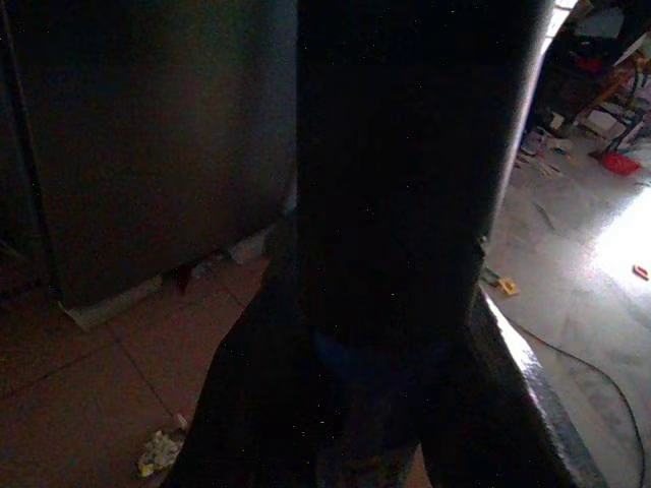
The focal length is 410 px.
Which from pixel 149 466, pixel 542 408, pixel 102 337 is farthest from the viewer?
pixel 102 337

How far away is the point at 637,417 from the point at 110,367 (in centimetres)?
141.3

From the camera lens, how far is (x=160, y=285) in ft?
3.30

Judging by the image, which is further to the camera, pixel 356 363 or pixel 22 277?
pixel 22 277

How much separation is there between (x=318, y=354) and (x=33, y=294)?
1.04 metres

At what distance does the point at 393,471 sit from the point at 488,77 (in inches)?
2.81

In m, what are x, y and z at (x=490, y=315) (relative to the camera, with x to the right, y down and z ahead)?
(0.027, 0.012, 0.067)

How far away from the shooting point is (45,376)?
0.80 m

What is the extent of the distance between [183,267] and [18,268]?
0.34 metres

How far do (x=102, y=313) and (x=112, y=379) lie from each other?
0.15 metres

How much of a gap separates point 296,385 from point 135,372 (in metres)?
0.92

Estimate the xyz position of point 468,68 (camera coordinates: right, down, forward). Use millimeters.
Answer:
(18, -22, 52)

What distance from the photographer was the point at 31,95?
52.7cm

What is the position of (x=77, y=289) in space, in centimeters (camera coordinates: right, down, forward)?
(-48.2, 9.4, 79.6)

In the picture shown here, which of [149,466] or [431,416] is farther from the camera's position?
[149,466]

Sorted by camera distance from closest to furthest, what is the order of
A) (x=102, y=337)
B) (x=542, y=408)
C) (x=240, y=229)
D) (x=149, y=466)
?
(x=542, y=408), (x=149, y=466), (x=102, y=337), (x=240, y=229)

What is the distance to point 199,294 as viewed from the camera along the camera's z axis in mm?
1033

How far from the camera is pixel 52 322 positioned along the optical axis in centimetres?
87.8

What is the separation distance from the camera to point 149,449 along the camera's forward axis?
0.74 meters

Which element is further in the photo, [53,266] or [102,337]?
[102,337]

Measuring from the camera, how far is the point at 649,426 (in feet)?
3.86

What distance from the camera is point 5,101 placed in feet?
1.79

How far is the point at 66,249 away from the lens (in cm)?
72.1
